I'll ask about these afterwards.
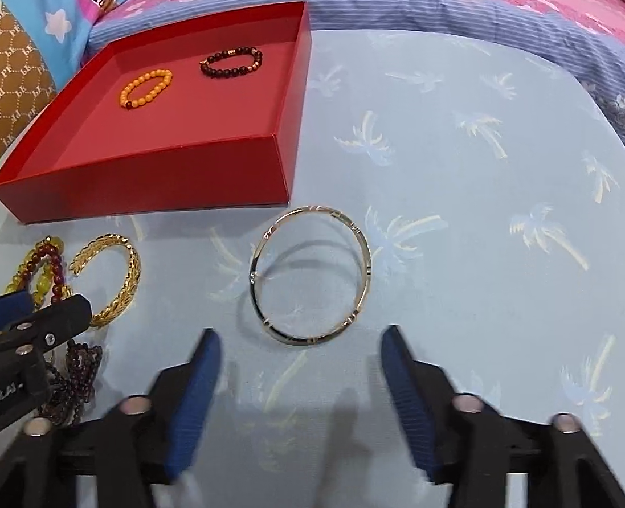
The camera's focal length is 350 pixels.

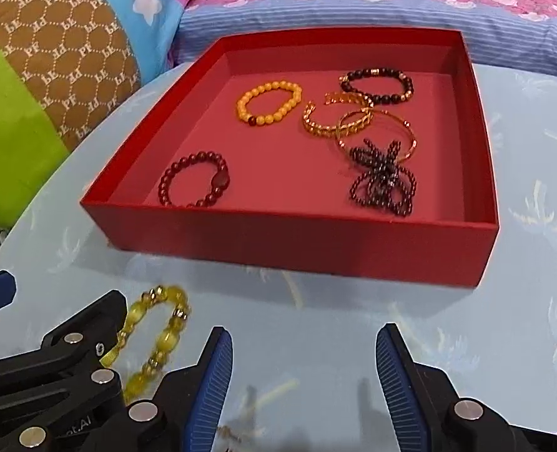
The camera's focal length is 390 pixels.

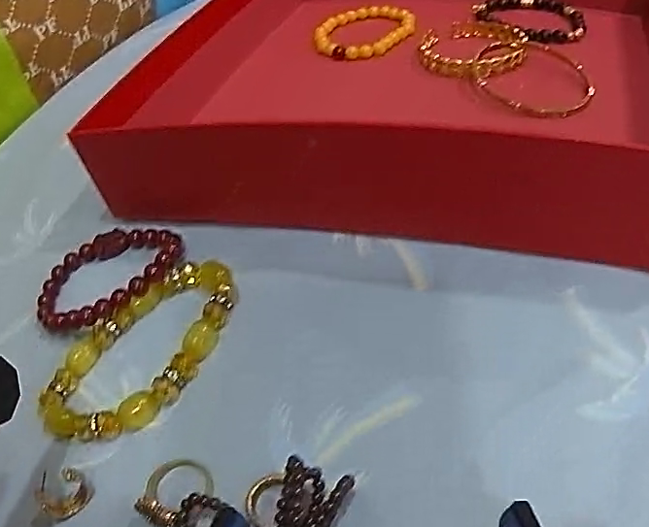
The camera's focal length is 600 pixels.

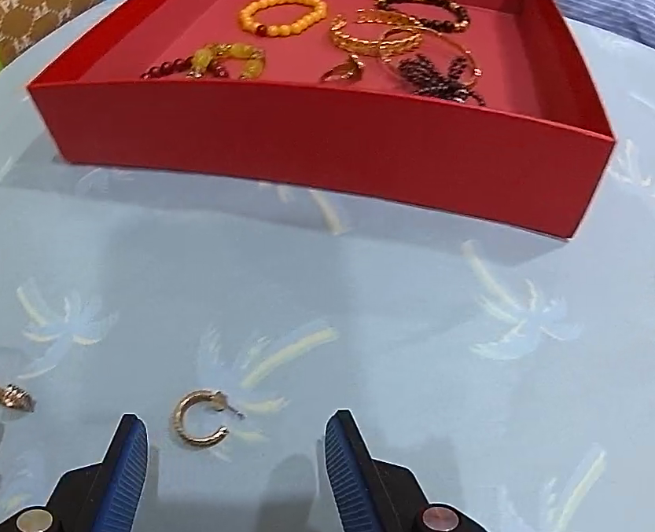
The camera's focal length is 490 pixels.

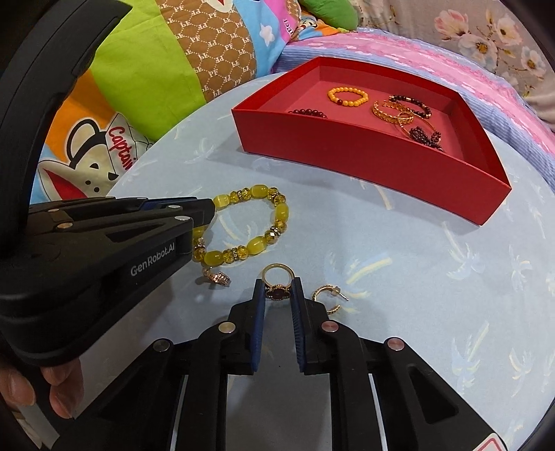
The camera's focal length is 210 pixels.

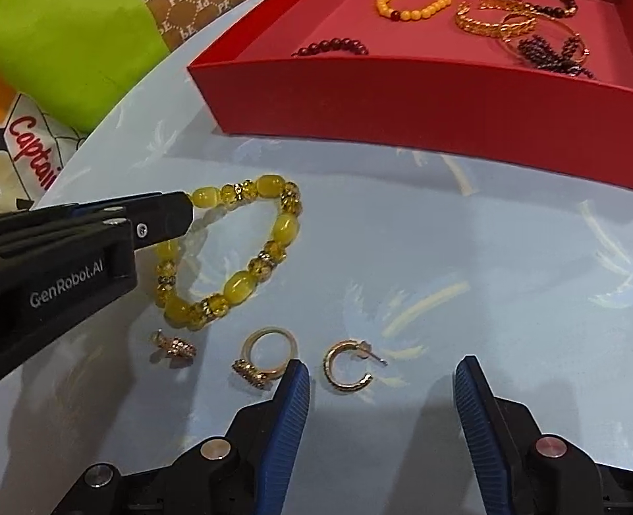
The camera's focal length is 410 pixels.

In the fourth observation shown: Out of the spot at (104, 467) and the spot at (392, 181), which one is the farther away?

That would be the spot at (392, 181).

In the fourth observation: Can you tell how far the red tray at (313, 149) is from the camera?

That's 0.178 m.

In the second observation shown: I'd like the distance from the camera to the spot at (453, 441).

Maybe 0.062 m.

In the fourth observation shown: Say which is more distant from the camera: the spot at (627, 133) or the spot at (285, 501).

Looks like the spot at (627, 133).

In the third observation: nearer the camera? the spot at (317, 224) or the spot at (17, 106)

The spot at (317, 224) is closest.

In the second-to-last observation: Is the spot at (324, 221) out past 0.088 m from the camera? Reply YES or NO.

YES

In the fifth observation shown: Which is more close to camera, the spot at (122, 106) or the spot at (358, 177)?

the spot at (358, 177)

